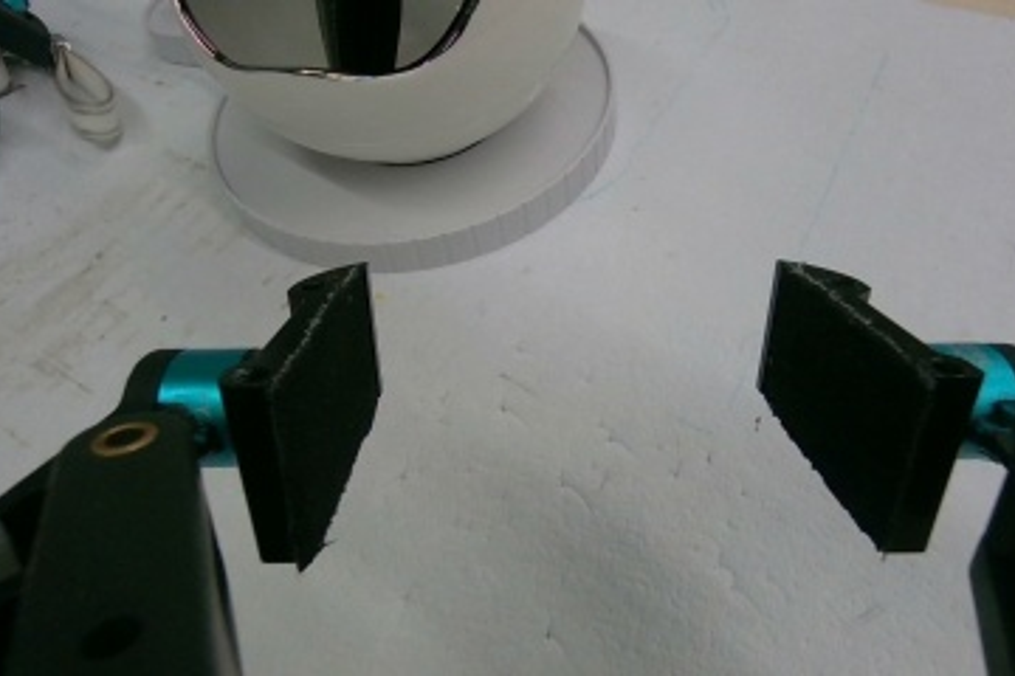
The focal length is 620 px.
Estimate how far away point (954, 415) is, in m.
0.073
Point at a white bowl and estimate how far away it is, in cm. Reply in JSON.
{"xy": [483, 49], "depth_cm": 17.0}
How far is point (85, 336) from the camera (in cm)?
21.5
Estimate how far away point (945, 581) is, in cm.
15.1
